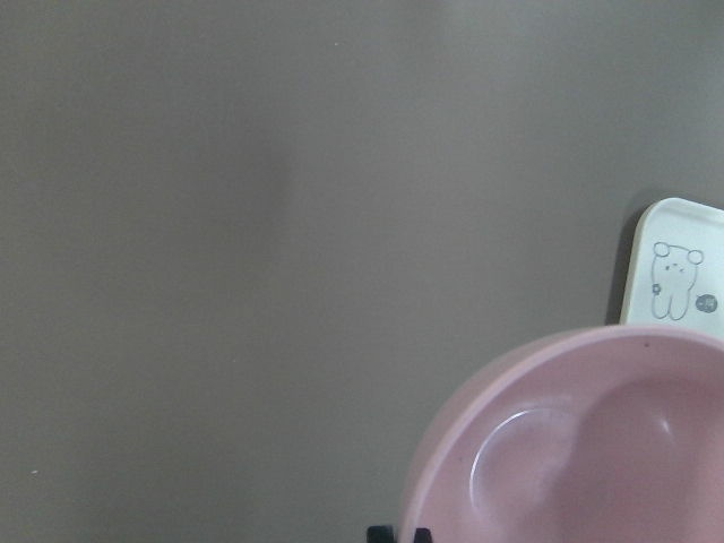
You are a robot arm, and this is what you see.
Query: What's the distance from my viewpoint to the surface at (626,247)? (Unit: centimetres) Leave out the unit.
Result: 43.5
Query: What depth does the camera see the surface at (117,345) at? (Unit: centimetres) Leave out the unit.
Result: 30.3
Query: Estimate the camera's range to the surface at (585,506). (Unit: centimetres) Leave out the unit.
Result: 20.8
